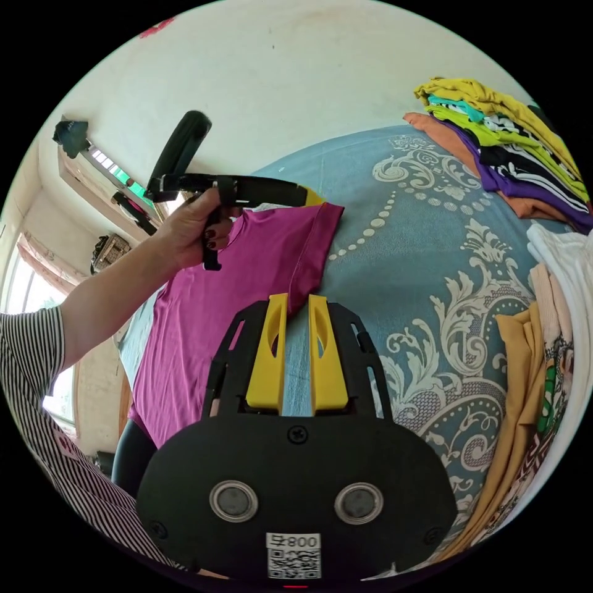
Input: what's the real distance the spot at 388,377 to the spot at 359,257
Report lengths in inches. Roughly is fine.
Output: 6 in
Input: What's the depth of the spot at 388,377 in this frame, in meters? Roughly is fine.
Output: 0.14 m
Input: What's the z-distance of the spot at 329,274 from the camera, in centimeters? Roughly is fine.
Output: 23 cm
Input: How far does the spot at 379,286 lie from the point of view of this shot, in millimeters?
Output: 183 mm
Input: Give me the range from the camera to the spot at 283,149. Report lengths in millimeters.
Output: 540 mm
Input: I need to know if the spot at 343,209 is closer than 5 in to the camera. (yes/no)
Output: No
